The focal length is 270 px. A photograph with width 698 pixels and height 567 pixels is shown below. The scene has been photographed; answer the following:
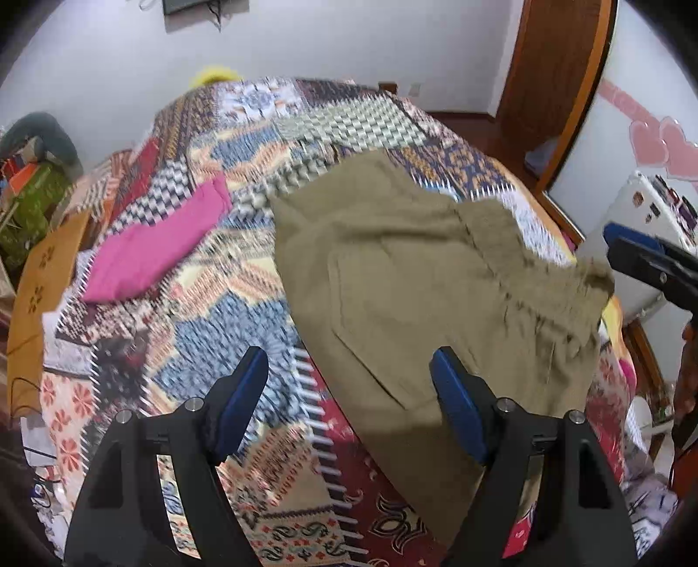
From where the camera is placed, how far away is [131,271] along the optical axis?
260mm

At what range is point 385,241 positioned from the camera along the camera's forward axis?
0.628ft

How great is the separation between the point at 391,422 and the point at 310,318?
0.273 ft

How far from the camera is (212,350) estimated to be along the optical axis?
0.185 metres

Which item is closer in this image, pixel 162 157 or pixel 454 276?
pixel 454 276

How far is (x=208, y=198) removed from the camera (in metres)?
0.323

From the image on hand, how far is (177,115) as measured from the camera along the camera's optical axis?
446 mm

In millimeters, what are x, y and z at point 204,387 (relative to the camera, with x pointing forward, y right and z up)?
(168, -109, -80)

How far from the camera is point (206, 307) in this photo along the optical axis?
0.209 meters

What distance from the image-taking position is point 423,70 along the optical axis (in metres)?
1.348

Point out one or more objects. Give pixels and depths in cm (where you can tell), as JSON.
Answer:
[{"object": "wooden door", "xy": [554, 65]}, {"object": "patchwork bedspread", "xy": [210, 313], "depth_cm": 20.5}, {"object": "white appliance", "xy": [654, 218]}, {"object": "cardboard box", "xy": [40, 280]}, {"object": "olive pants", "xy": [427, 280], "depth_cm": 17.0}, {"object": "folded pink garment", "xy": [158, 248], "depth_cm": 28.6}]

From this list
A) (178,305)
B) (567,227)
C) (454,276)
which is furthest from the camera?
(567,227)

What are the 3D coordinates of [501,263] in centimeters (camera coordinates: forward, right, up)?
(18.0, 11.4, 1.3)

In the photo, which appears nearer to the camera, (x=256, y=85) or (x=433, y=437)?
(x=433, y=437)

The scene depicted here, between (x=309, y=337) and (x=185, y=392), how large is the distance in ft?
0.369

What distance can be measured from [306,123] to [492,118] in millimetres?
2192

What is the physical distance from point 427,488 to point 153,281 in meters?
0.335

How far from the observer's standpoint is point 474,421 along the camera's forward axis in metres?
0.067
